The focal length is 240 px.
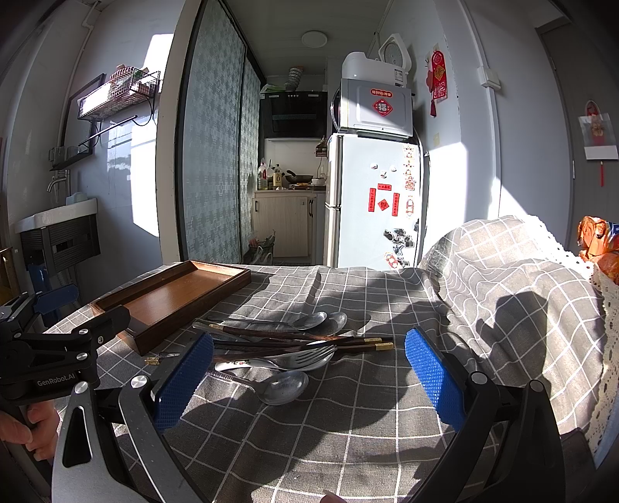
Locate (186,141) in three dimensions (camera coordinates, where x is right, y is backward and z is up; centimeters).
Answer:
(-57.9, -91.6, 56.4)

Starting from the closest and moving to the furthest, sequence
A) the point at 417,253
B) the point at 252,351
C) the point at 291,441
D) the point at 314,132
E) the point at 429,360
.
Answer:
1. the point at 429,360
2. the point at 291,441
3. the point at 252,351
4. the point at 417,253
5. the point at 314,132

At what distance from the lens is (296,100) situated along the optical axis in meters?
2.102

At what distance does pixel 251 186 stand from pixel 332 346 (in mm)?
2196

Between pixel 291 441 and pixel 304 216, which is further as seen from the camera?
pixel 304 216

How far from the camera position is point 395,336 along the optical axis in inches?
11.36

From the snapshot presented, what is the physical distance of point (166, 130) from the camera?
687 mm

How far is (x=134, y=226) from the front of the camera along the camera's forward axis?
73.2cm

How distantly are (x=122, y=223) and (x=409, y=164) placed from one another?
1204mm

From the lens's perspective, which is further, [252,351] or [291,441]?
[252,351]

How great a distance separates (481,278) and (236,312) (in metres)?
0.364

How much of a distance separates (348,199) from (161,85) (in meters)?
0.889

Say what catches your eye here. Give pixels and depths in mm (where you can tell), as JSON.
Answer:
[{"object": "fork", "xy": [305, 354], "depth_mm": 234}, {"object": "orange packet", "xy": [598, 247]}]

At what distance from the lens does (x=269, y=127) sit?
2358 millimetres

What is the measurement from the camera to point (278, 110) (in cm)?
221.1

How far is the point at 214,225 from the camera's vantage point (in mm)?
1370

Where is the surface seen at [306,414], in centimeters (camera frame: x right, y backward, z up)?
(-0.2, -17.6, -13.4)

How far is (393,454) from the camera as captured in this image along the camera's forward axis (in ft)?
0.420
